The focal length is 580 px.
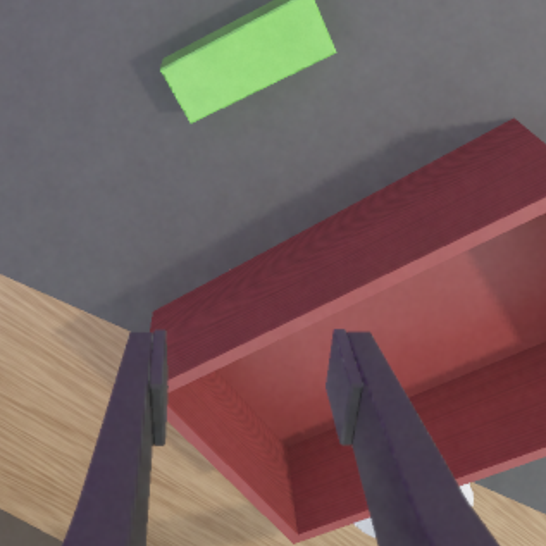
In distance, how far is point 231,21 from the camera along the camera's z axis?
26.3 cm

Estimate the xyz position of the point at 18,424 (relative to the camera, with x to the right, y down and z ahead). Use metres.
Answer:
(-0.188, 0.111, 0.423)

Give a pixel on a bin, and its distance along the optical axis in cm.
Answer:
[452, 333], 38.8 cm

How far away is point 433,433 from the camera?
15.50 inches

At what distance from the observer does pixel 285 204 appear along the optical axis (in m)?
0.326

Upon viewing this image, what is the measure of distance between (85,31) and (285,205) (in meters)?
0.142

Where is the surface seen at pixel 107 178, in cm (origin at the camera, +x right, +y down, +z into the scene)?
(-9.1, -5.2, 30.7)

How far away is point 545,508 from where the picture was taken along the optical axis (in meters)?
0.507

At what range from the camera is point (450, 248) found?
270 mm

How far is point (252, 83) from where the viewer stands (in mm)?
262

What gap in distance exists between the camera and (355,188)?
32.4 centimetres

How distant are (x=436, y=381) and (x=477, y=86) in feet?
0.659

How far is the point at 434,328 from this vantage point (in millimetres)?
384

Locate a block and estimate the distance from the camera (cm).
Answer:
(248, 54), 25.4 cm
